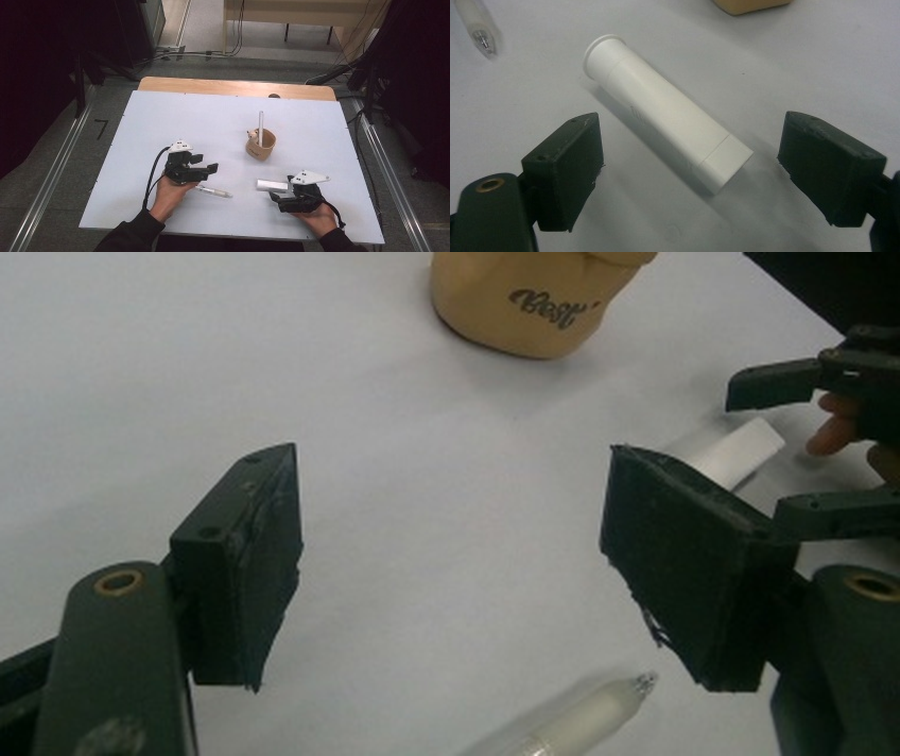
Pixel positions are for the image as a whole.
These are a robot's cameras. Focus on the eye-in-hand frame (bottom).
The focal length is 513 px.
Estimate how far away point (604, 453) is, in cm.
23.0
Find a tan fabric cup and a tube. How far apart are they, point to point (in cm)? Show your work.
Tan fabric cup: at (550, 267), depth ≈ 20.1 cm
Tube: at (726, 448), depth ≈ 22.8 cm
Offset across the image ≈ 11.2 cm
Depth offset = 22.8 - 20.1 = 2.7 cm
Straight-line distance = sqrt(offset across the image^2 + depth offset^2) = sqrt(11.2^2 + 2.7^2) = 11.5 cm
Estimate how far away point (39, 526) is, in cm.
13.3
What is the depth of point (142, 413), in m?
0.161
